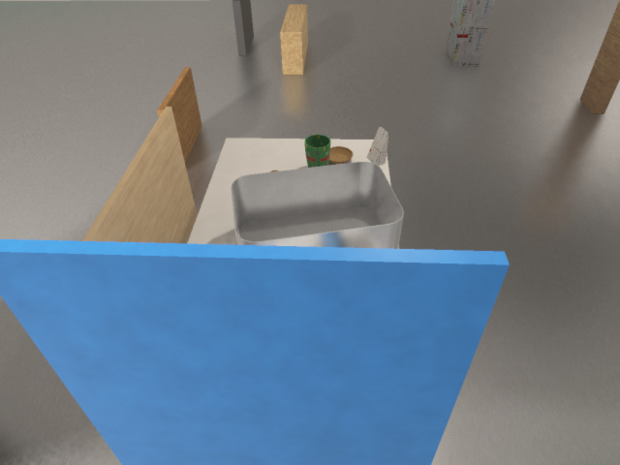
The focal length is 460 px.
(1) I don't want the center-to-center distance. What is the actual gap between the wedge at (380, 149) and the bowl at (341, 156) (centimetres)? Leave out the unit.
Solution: 5.2
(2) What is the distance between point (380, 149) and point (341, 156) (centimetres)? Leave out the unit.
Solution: 13.1
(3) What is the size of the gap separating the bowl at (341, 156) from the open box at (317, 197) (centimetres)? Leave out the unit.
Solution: 20.1
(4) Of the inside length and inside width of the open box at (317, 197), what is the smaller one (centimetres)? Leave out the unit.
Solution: 25.2
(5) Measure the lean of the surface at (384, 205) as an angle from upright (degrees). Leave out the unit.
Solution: 0
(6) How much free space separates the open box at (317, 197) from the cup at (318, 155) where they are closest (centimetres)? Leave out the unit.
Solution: 16.2
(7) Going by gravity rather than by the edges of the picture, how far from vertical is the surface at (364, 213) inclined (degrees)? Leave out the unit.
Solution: 89
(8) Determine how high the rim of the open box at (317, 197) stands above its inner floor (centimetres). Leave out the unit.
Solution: 15.0
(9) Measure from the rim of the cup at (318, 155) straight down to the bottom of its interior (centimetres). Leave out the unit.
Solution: 10.5
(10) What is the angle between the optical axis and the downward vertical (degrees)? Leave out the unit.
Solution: 48
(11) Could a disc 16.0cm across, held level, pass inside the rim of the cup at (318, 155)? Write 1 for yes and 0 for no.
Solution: 0
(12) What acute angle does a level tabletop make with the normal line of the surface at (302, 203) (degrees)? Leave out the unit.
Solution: 0
